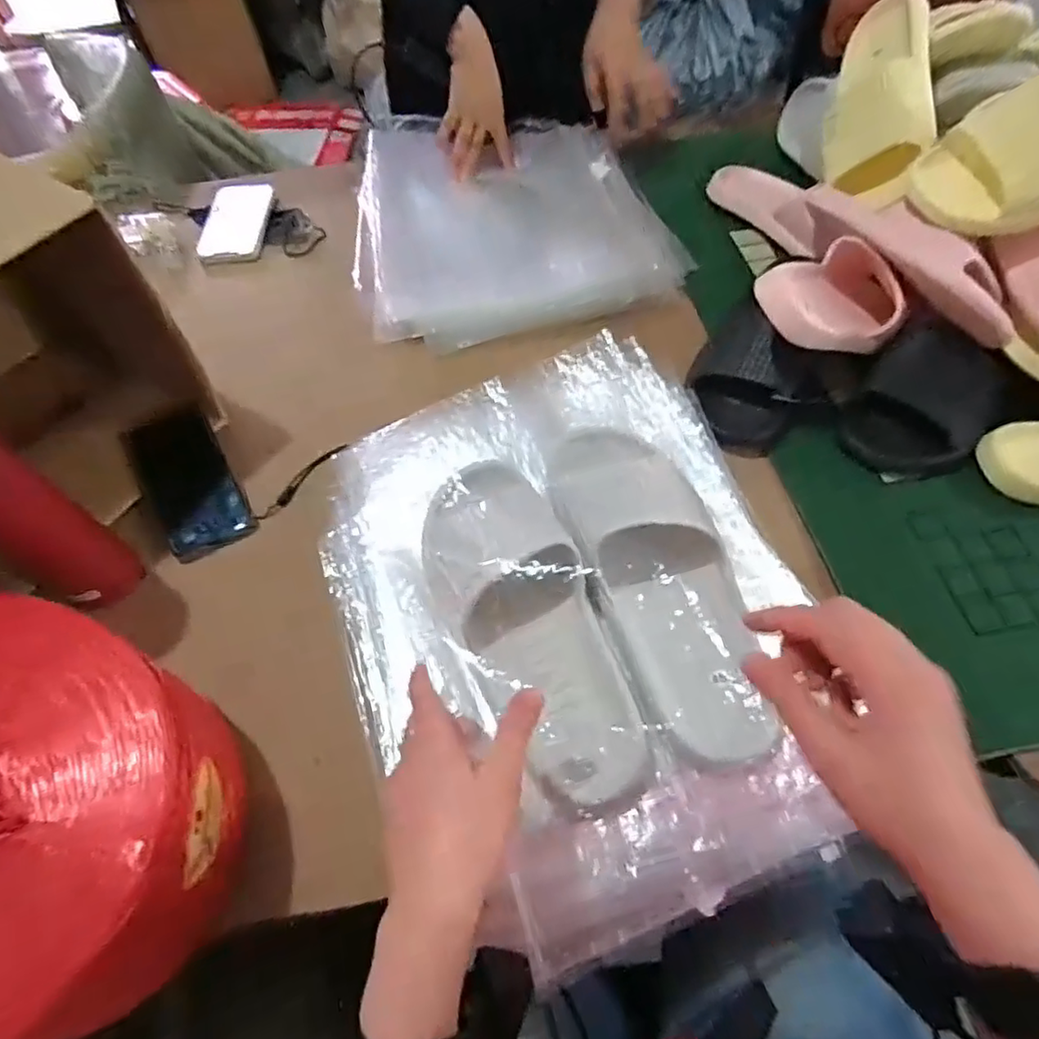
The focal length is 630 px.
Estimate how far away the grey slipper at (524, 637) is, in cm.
46.6
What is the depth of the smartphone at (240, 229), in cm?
86.5
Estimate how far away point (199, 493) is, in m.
0.606
